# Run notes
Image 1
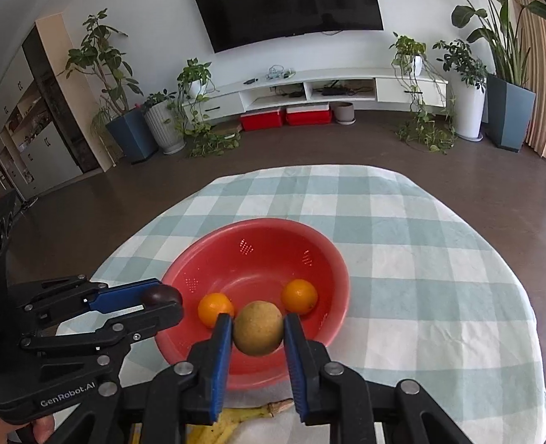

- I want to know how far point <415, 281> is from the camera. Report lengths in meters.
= 0.26
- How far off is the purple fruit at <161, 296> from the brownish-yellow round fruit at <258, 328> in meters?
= 0.09
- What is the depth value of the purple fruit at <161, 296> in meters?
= 0.16
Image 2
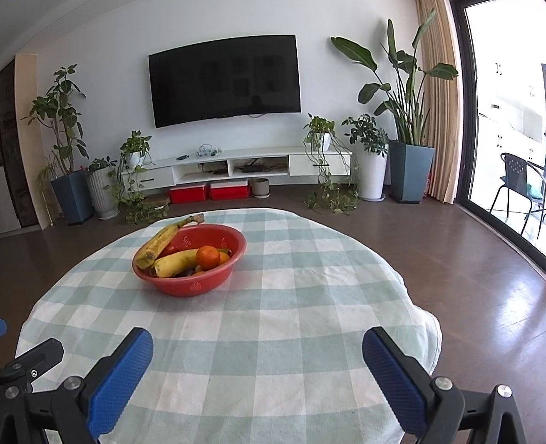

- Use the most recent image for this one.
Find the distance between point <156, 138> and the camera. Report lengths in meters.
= 2.20
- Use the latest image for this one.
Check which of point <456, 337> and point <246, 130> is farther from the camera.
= point <246, 130>
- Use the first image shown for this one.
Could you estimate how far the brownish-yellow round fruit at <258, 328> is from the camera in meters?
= 0.10
